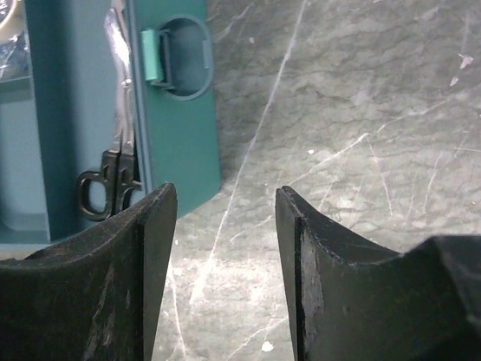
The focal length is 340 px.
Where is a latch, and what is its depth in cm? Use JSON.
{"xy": [156, 58], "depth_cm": 18.7}
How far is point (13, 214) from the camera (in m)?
0.249
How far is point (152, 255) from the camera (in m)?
0.109
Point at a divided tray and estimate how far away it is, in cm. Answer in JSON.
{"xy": [7, 162], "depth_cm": 24.9}
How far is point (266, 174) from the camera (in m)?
0.297
